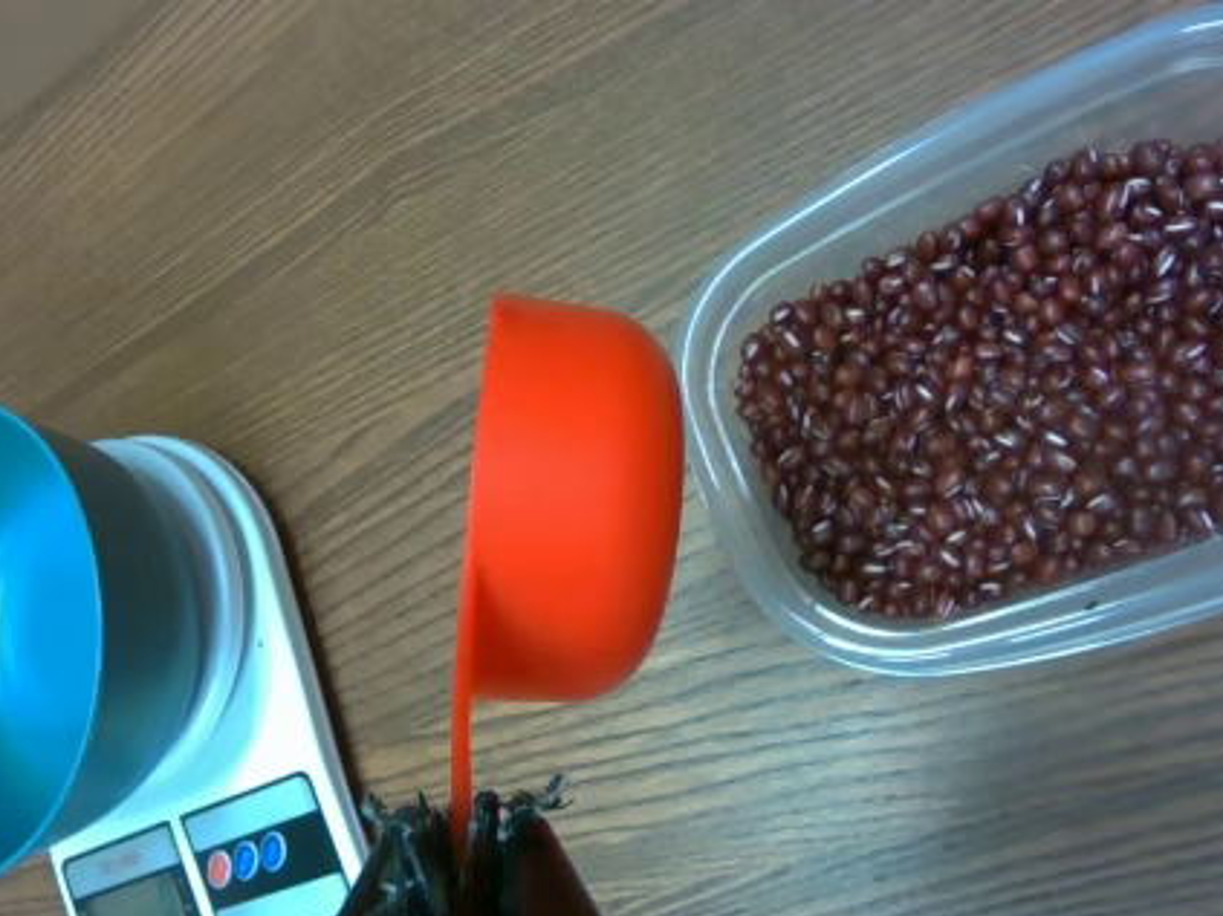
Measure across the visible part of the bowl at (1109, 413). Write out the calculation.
Real span ≈ 12.2 cm
Edges: (1002, 90), (1179, 622)
Span in pixels = √((1179 - 1002)² + (622 - 90)²) = 561 px
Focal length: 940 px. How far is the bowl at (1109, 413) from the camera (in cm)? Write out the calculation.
Distance from the camera = focal length × real span / span in pixels = 940 × 12.2 / 561 = 20.4 cm
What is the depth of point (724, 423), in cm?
24.3
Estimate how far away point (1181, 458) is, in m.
0.214
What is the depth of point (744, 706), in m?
0.294
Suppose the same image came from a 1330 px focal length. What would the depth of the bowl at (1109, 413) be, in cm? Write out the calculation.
Distance from the camera = focal length × real span / span in pixels = 1330 × 12.2 / 561 = 28.9 cm
